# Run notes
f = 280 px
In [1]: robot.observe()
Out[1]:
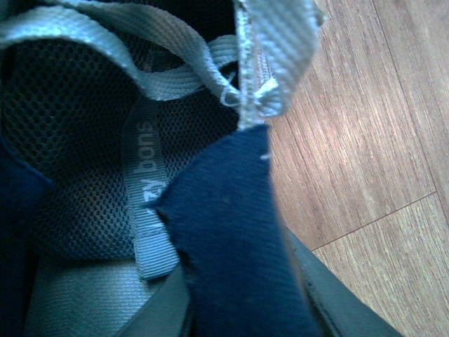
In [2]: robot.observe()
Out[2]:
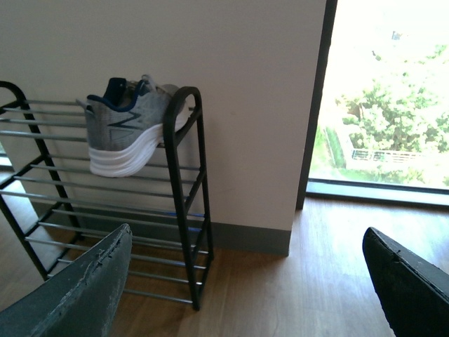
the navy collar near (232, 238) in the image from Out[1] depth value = 5.8 centimetres
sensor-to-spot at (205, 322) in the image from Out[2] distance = 74.2 centimetres
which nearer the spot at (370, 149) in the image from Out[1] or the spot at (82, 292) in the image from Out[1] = the spot at (82, 292) in the image from Out[1]
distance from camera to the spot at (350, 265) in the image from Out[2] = 88.2 centimetres
